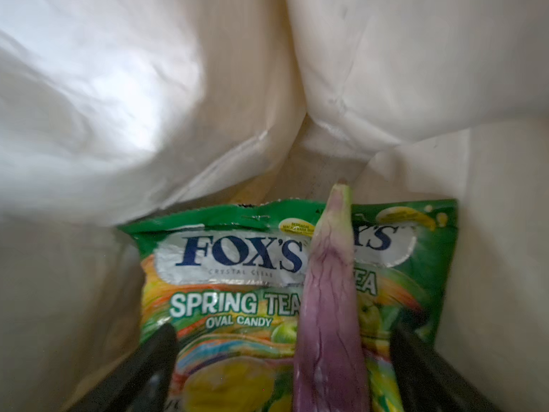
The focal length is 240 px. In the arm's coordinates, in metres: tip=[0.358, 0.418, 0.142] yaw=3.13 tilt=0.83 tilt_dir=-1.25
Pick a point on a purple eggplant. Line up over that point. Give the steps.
Purple eggplant: at (328, 306)
Where the gripper would land: (301, 324)
Error right in the picture ≈ 0.014 m
Error up in the picture ≈ 0.008 m
Picture right, in the arm's axes = (cos(yaw), sin(yaw)) = (cos(3.13), sin(3.13)) = (-1.000, 0.012)
Picture up, in the arm's axes = (-sin(yaw), cos(yaw)) = (-0.012, -1.000)
Move = error right * picture right + error up * picture up = 0.014 * (-1.000, 0.012) + 0.008 * (-0.012, -1.000) = (-0.014, -0.008) m
Goal = tip + move = (0.358, 0.418) + (-0.014, -0.008) = (0.344, 0.410) m
Length of the move = sqrt((-0.014)^2 + (-0.008)^2) = 0.016 m
Lined up before the move (within 0.02 m)? 0.016 < 0.02, so yes
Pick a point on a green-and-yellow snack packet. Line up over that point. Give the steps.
Green-and-yellow snack packet: at (230, 289)
Where the gripper would land: (301, 324)
Error right in the picture ≈ -0.037 m
Error up in the picture ≈ 0.017 m
Picture right, in the arm's axes = (cos(yaw), sin(yaw)) = (cos(3.13), sin(3.13)) = (-1.000, 0.012)
Picture up, in the arm's axes = (-sin(yaw), cos(yaw)) = (-0.012, -1.000)
Move = error right * picture right + error up * picture up = -0.037 * (-1.000, 0.012) + 0.017 * (-0.012, -1.000) = (0.037, -0.017) m
Goal = tip + move = (0.358, 0.418) + (0.037, -0.017) = (0.395, 0.401) m
Length of the move = sqrt(0.037^2 + (-0.017)^2) = 0.041 m
Lined up before the move (within 0.02 m)? 0.041 >= 0.02, so no
